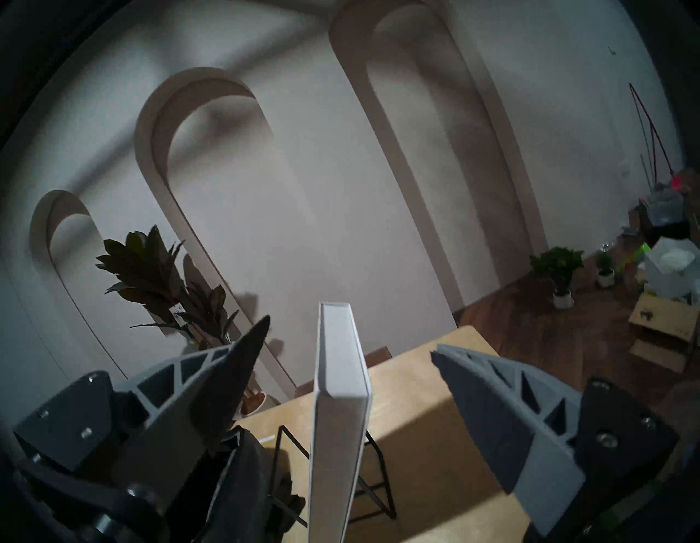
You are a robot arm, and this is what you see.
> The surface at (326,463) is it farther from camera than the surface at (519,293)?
No
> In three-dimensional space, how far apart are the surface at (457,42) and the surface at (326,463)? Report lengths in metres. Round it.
Around 2.1 m
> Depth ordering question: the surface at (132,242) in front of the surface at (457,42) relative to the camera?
Yes
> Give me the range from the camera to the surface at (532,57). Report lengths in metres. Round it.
Around 1.3 m
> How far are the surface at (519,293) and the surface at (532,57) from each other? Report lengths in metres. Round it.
Around 1.5 m
